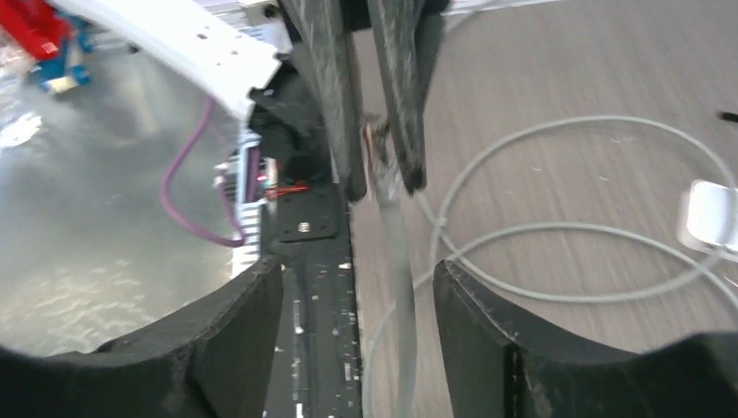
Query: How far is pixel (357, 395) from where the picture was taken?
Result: 403 mm
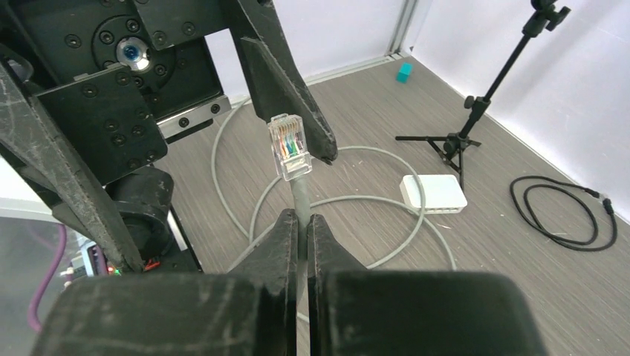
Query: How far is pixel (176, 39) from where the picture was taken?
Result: 154 mm
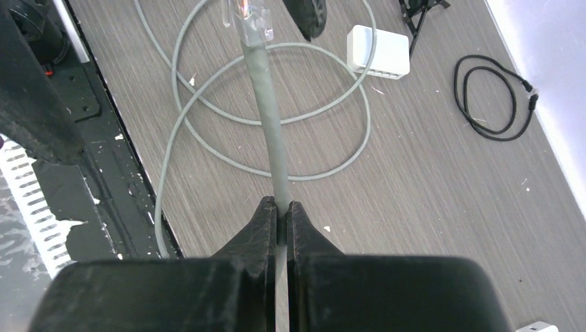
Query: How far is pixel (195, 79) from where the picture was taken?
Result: 407 mm
